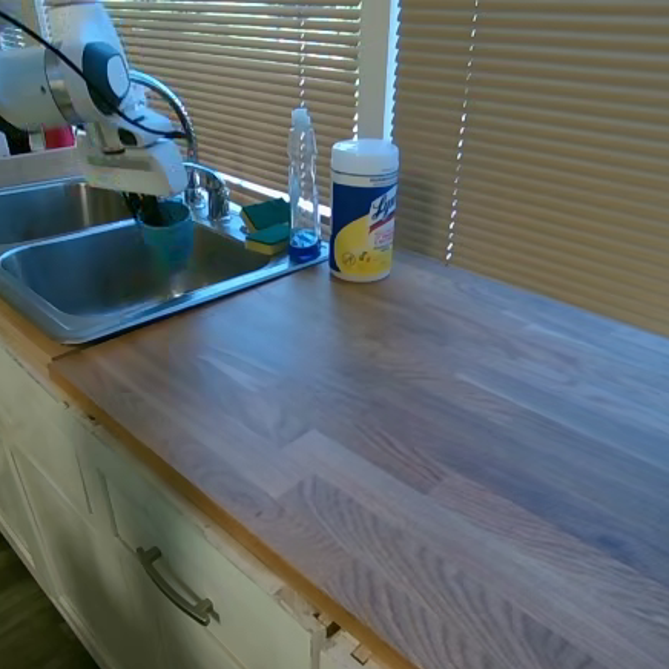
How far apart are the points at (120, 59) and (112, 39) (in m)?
0.051
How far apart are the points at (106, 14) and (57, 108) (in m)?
0.158
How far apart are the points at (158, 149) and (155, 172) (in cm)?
3.6
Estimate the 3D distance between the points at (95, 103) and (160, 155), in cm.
12.0
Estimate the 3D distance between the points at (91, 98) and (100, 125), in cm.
11.0
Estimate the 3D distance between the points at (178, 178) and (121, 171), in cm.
10.4
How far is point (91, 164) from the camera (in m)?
0.943
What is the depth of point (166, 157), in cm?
85.1
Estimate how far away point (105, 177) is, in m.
0.942
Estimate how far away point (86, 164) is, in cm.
94.9
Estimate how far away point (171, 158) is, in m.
0.856
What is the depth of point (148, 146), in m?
0.842
